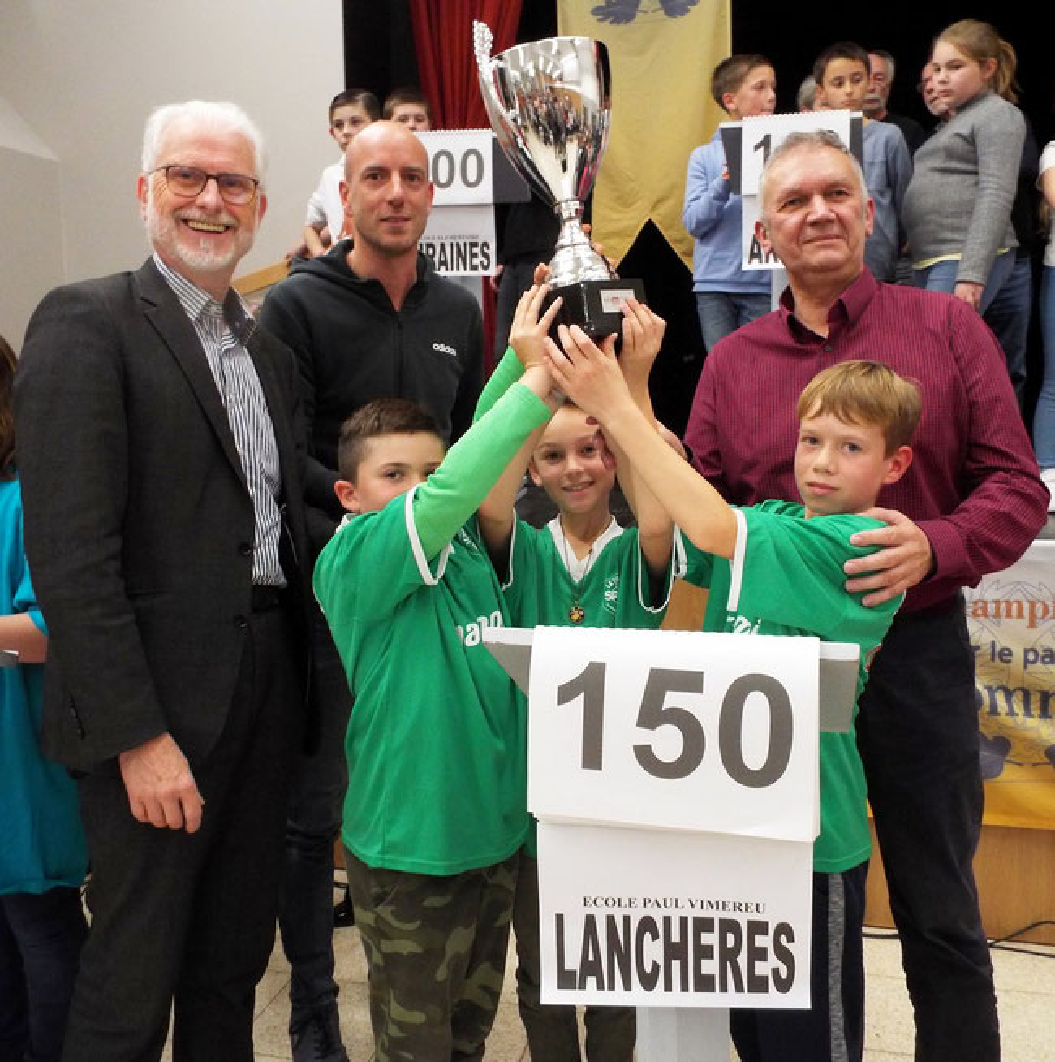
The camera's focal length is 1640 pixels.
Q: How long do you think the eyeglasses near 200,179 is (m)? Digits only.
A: 0.15
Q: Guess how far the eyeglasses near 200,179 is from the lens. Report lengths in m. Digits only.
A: 2.29
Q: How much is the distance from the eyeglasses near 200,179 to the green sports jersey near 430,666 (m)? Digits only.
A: 0.75
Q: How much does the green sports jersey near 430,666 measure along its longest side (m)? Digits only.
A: 0.67
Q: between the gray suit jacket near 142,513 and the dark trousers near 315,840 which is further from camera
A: dark trousers
